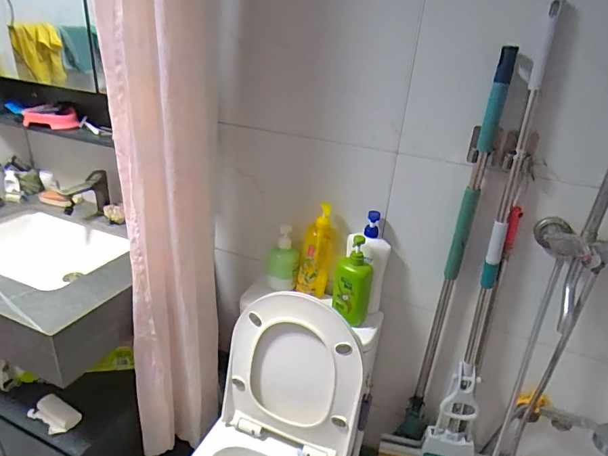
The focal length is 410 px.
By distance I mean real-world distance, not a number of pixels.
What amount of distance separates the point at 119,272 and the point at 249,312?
0.335 m

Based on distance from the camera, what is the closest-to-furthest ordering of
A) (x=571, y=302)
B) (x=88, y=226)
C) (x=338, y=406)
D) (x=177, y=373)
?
1. (x=571, y=302)
2. (x=338, y=406)
3. (x=177, y=373)
4. (x=88, y=226)

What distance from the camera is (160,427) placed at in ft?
3.818

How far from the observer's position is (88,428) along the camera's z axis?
3.774ft

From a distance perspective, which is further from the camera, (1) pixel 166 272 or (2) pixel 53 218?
(2) pixel 53 218

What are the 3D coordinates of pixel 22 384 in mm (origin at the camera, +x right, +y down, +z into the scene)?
(-788, 438, 1135)

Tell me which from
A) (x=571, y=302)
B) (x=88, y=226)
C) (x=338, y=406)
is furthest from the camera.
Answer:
(x=88, y=226)

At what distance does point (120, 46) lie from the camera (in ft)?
2.407

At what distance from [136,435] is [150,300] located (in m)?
0.483

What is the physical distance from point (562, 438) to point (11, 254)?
1.780 meters

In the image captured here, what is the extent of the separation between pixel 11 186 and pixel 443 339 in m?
1.516

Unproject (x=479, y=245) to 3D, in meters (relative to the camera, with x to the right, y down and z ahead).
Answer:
(0.414, 0.041, 0.961)

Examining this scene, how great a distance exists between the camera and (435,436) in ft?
3.721

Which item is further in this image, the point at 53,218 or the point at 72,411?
the point at 53,218

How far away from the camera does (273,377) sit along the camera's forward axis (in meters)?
1.066

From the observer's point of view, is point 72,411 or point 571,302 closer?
point 571,302

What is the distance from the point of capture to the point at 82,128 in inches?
50.13

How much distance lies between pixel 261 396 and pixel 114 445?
1.558 ft

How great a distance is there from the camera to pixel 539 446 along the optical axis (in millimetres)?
1170

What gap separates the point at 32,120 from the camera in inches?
50.01

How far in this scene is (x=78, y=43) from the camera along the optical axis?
172.1 centimetres

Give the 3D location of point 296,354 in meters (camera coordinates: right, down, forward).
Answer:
(-0.018, 0.322, 1.029)

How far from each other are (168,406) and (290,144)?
2.626 feet
